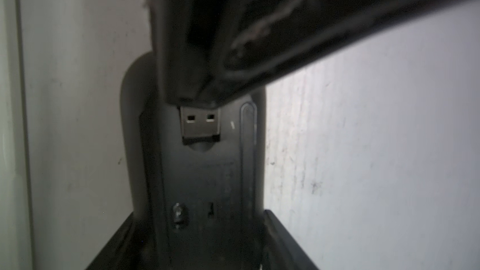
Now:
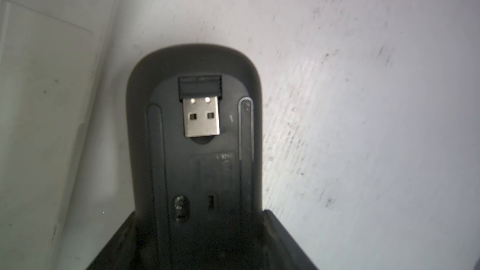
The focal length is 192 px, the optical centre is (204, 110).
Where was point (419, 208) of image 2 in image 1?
[428, 165]
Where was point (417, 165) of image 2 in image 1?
[409, 114]
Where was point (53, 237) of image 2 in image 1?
out of view
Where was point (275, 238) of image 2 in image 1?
on the gripper
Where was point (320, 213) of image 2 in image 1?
[306, 203]
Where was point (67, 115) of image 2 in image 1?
[4, 172]
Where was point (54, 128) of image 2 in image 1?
out of view
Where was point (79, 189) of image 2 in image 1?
[40, 245]
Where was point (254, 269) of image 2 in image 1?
on the gripper
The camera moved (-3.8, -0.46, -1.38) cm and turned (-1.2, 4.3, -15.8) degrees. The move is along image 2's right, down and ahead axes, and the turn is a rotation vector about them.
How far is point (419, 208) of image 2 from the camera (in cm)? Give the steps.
Match in image 1: (428, 165)
Lens distortion: small, but non-square pixels can throw off triangulation
Estimated depth ≈ 11.3 cm
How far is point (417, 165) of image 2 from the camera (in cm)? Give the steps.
Match in image 1: (409, 114)
Lens distortion: small
Corrected for the turn = (409, 114) rotated by (1.2, -4.3, 15.8) degrees = (373, 160)
Shift in x = 373 − 417 = -44 px
Pixels from centre = 373 − 204 = 169 px
Depth = (focal length × move right − pixels from centre × move ahead) / shift = (192 × (-3.8) − 169 × (-1.38)) / (-44) = (-729.6 − (-233.22)) / (-44) = -496.38 / (-44) = 11.3 cm
